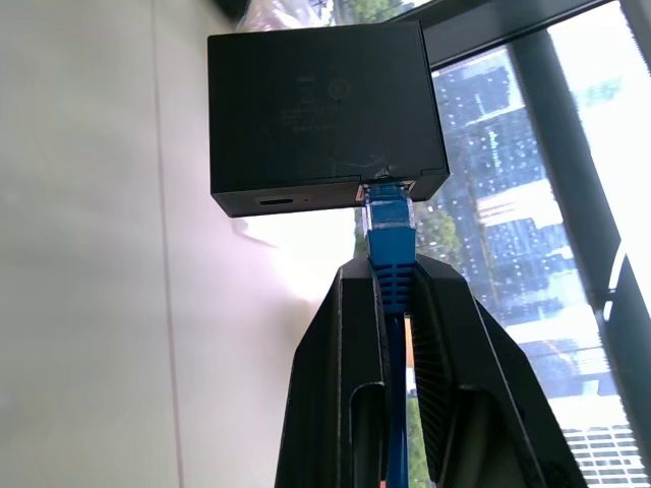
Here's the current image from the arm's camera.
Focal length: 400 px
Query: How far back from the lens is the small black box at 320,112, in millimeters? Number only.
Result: 97
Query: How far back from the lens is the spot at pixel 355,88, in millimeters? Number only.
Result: 99
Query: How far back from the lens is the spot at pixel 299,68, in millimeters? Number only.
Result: 101
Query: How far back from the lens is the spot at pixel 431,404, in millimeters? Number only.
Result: 69
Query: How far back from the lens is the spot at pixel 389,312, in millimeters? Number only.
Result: 92
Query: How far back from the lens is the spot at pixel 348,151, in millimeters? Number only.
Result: 95
